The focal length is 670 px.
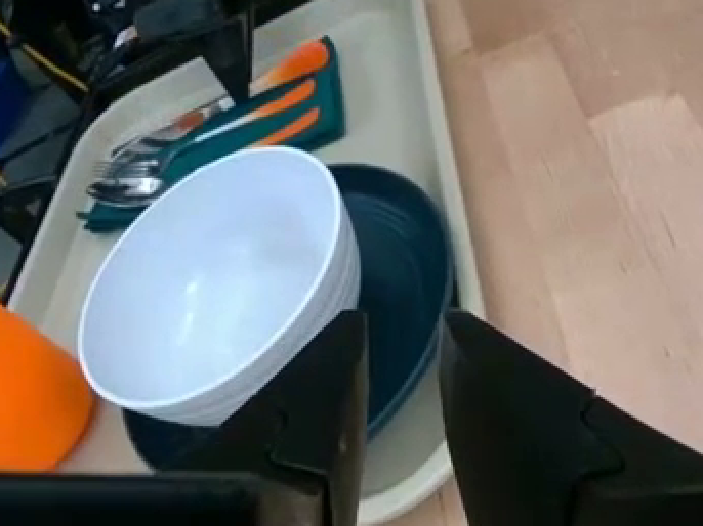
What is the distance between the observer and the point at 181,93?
23.90 inches

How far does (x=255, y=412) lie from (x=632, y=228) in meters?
0.284

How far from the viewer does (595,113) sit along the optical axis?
370mm

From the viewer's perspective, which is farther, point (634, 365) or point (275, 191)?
point (275, 191)

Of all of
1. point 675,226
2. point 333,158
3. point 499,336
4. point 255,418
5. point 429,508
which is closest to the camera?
point 255,418

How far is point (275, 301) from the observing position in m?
0.351

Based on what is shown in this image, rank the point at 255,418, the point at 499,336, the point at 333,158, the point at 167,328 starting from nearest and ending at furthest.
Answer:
the point at 255,418 → the point at 499,336 → the point at 167,328 → the point at 333,158

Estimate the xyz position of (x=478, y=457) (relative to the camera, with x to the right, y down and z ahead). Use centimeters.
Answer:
(1.6, 2.4, 8.6)

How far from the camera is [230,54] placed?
50.5 centimetres

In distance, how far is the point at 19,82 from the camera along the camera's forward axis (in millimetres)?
3211

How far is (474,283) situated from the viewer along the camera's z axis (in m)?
0.309

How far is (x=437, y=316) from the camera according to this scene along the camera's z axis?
302 millimetres

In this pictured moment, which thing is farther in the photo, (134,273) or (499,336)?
(134,273)

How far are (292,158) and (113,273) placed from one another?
4.45 inches

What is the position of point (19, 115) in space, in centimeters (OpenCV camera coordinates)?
(-164.3, -72.8, 316.5)

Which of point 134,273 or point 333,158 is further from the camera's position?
point 333,158

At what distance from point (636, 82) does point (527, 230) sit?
0.365ft

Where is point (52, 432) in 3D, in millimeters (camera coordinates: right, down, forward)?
(-170, 96, 372)

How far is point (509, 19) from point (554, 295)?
0.235 meters

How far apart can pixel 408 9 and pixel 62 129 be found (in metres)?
2.746

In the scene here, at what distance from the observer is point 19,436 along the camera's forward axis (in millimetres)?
358

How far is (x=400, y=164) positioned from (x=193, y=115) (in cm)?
23.7

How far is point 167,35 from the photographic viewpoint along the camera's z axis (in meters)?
0.454
